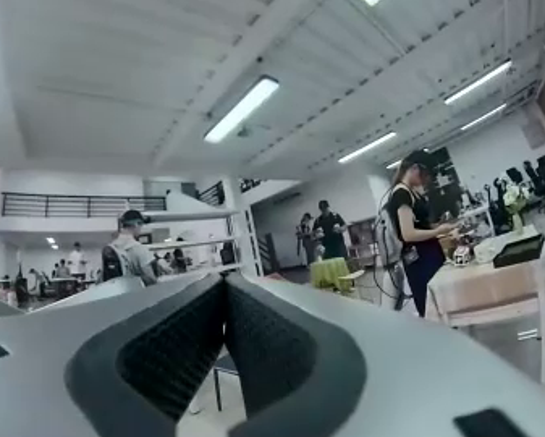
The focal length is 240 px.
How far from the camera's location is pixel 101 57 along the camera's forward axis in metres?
1.40

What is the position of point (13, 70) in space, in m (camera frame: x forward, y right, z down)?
(1.101, -2.166, -1.121)

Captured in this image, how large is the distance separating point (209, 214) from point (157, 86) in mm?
2113

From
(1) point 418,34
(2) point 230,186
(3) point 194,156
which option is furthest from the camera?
(2) point 230,186

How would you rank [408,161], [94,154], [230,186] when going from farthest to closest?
1. [230,186]
2. [94,154]
3. [408,161]

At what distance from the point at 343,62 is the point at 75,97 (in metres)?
2.94

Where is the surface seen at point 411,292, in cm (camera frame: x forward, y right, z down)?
(155.0, 88.6, 49.3)

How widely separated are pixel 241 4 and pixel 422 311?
2.43 meters

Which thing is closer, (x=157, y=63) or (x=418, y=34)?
(x=157, y=63)

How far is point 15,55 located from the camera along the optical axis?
0.99m

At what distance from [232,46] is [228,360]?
2.49m

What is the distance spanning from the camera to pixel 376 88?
3033 mm

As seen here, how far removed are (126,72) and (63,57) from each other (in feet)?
1.89

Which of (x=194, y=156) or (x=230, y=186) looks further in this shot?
(x=230, y=186)

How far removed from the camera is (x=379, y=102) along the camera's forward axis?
11.472 ft

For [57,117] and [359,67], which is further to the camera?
[359,67]

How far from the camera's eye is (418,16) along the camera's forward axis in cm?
187.1

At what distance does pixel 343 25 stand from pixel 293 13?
0.74 meters

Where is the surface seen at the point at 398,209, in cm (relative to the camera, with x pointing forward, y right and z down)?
(153.3, 79.5, -3.1)

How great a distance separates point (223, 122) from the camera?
237.9cm

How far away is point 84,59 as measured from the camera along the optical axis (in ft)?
4.42

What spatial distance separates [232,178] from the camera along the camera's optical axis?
438.7 centimetres

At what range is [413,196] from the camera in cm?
153.4
